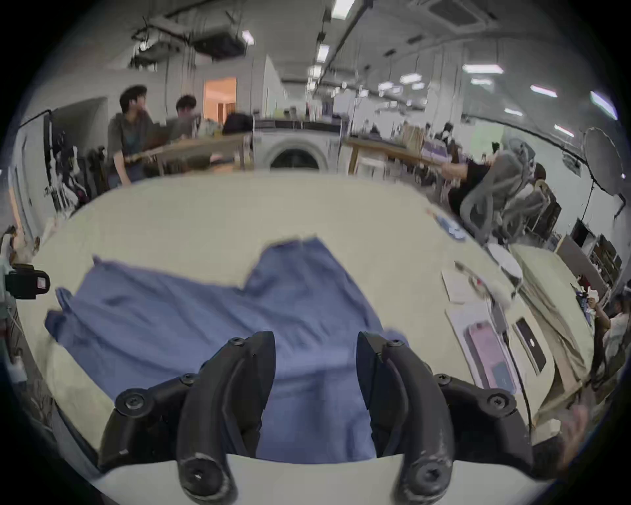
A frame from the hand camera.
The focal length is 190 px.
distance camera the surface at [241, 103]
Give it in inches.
163.9 inches
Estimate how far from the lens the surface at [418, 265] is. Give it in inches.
15.0 inches
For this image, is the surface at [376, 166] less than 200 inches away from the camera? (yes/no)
Yes
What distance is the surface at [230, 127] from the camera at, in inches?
38.3 inches
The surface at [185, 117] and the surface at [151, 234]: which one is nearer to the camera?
The surface at [151, 234]
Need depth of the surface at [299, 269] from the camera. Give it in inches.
12.2 inches
